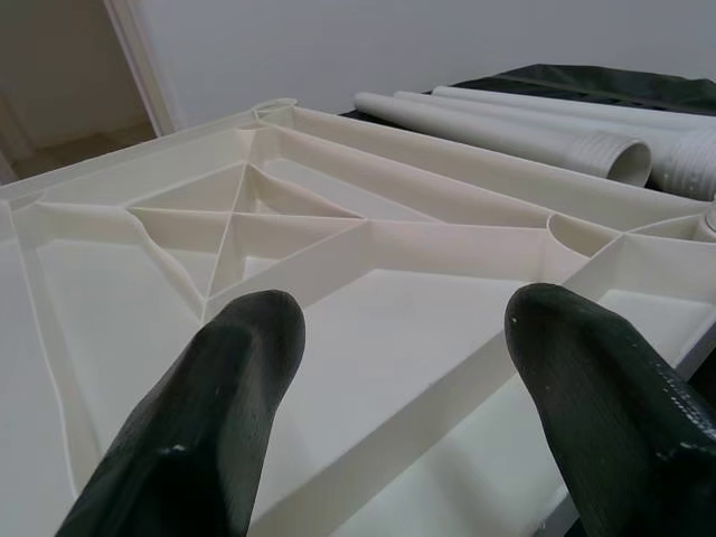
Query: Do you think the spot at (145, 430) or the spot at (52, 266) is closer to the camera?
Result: the spot at (145, 430)
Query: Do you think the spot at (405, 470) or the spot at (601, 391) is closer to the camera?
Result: the spot at (601, 391)
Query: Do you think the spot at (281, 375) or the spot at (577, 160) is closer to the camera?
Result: the spot at (281, 375)
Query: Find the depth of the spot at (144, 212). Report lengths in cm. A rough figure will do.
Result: approx. 29 cm
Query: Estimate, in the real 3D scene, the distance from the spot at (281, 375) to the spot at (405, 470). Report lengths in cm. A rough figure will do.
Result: approx. 7 cm
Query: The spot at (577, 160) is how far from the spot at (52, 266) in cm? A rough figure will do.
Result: approx. 35 cm
